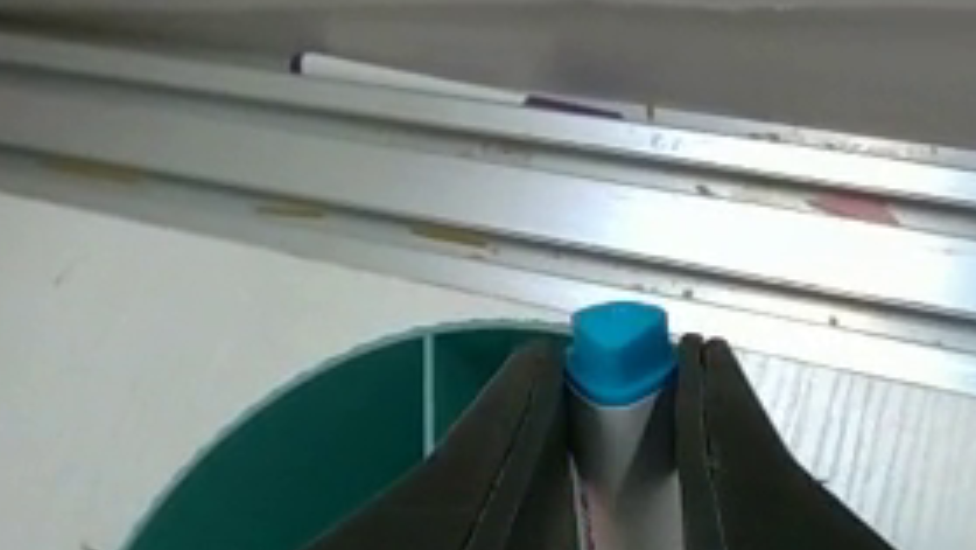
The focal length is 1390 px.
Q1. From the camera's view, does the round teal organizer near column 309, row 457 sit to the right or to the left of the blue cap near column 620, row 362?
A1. Left.

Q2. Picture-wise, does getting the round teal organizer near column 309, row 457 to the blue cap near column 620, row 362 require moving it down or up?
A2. Up.

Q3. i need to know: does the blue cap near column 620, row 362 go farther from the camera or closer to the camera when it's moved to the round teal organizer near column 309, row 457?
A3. Farther.

